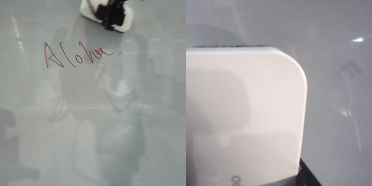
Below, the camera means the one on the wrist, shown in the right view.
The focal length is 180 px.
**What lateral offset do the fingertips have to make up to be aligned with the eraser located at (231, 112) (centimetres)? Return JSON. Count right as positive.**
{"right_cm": -0.2}

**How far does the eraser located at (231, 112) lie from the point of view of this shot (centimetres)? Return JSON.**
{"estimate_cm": 7.8}

